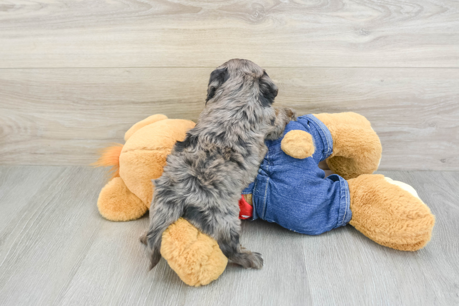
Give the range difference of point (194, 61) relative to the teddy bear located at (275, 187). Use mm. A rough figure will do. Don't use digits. One hundred six millimetres.
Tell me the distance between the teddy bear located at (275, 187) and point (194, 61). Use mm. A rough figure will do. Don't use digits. Two hundred forty-seven millimetres.
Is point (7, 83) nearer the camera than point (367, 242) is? No.
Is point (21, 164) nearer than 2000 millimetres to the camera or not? Yes.
